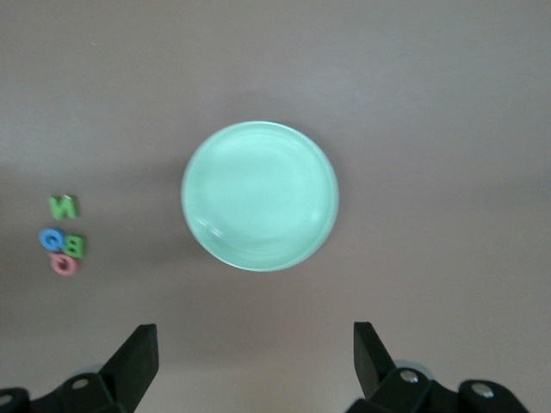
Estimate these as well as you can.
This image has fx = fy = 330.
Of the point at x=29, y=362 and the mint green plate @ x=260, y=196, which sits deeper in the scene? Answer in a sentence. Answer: Between the mint green plate @ x=260, y=196 and the point at x=29, y=362, the one that lies farther from the camera is the point at x=29, y=362.
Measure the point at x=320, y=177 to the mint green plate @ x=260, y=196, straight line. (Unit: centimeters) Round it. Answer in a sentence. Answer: The point at x=320, y=177 and the mint green plate @ x=260, y=196 are 8 centimeters apart.
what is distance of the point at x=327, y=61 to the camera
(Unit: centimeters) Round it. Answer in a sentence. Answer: The camera is separated from the point at x=327, y=61 by 42 centimeters.
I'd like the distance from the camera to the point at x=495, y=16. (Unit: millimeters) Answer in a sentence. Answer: The range from the camera to the point at x=495, y=16 is 402 millimeters.
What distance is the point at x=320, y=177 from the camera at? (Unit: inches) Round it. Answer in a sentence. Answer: The point at x=320, y=177 has a depth from the camera of 17 inches.
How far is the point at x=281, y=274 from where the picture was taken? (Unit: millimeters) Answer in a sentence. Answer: The camera sees the point at x=281, y=274 at a depth of 483 millimeters.
